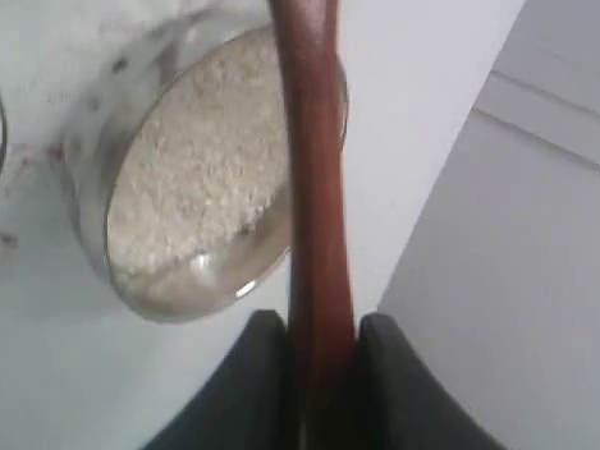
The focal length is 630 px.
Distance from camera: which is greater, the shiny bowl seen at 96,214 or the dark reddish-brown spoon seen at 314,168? The shiny bowl is farther.
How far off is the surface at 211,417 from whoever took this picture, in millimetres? About 83 millimetres from the camera.
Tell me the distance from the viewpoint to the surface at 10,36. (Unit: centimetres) 24.5 centimetres or so.
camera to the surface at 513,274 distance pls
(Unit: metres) Roughly 0.954 metres from the viewpoint.
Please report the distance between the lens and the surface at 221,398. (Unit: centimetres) Close to 8.9 centimetres.
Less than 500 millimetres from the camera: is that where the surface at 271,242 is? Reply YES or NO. YES
